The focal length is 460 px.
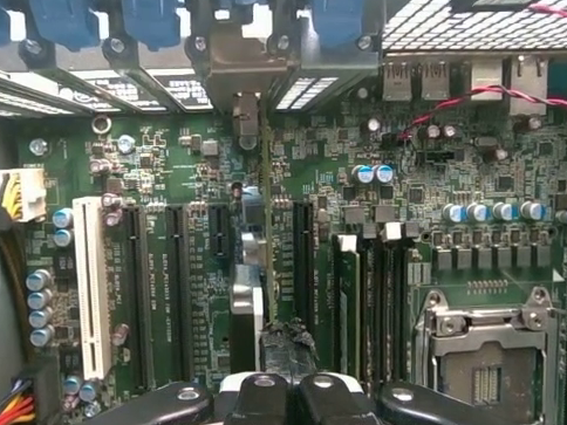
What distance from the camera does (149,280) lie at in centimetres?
22.5

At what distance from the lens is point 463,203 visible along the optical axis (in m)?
0.236

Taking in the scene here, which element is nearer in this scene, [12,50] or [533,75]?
[12,50]

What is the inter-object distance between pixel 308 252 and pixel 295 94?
3.55 inches

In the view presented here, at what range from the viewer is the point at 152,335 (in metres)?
0.228

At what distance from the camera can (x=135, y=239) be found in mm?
218

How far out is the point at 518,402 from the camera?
249 mm

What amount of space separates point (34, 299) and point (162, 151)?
9.3 centimetres

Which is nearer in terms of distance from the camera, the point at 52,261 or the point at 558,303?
the point at 52,261

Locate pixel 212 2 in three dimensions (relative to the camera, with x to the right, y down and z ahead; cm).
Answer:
(-1.7, -5.0, 10.8)

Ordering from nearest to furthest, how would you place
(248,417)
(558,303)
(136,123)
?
1. (248,417)
2. (136,123)
3. (558,303)

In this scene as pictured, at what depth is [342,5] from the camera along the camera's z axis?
0.331 feet

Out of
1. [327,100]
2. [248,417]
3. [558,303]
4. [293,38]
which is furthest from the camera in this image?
[558,303]

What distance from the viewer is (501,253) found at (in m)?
0.236

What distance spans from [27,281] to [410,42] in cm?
20.1

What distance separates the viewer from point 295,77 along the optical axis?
0.129m

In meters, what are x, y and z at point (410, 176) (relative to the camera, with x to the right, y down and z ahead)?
(0.063, -0.018, 0.232)

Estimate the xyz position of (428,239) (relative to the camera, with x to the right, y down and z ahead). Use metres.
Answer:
(0.073, 0.014, 0.236)

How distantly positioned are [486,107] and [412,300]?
10.2cm

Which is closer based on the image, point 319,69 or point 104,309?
point 319,69

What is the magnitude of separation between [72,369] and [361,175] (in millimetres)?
170

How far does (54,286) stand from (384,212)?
166 millimetres

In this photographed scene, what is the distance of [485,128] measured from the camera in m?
0.232
